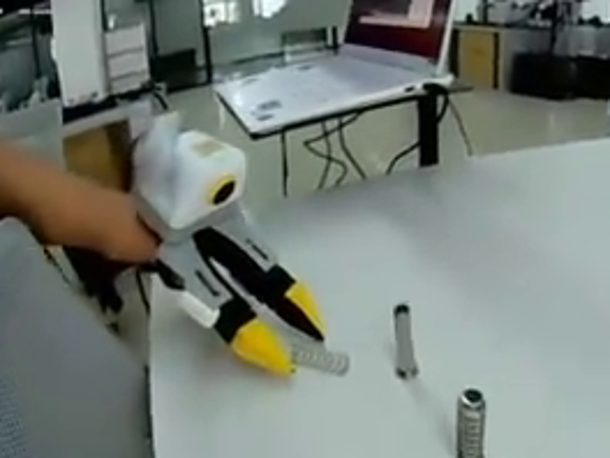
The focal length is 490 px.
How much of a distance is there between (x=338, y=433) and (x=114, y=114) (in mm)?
2045

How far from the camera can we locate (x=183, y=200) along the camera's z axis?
0.338 m

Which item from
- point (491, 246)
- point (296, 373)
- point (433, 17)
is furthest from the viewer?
point (433, 17)

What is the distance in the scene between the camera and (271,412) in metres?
0.334

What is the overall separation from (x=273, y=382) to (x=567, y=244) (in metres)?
0.343

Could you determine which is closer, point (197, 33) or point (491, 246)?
point (491, 246)

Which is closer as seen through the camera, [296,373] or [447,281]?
[296,373]

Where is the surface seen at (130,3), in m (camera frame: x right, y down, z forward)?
(-2.403, -2.844, 5.536)

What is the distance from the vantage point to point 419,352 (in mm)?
362

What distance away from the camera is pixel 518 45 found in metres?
4.786

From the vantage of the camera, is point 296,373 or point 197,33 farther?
point 197,33

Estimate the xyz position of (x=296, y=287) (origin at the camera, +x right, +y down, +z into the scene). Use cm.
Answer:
(-0.7, 4.7, 39.9)

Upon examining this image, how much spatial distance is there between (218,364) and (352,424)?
0.450 ft

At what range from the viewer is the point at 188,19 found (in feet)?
18.299

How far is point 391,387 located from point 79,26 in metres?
6.460

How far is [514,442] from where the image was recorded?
26.4cm

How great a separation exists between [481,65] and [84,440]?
18.381 feet

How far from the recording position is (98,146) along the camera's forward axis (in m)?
2.105

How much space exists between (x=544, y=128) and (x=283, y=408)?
409.4 cm

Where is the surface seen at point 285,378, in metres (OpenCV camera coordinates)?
(-0.018, 0.112, 0.365)

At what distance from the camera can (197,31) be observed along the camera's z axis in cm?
560.4

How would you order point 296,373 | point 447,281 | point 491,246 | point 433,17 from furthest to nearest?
point 433,17
point 491,246
point 447,281
point 296,373

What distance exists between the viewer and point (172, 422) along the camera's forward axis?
34.3 centimetres
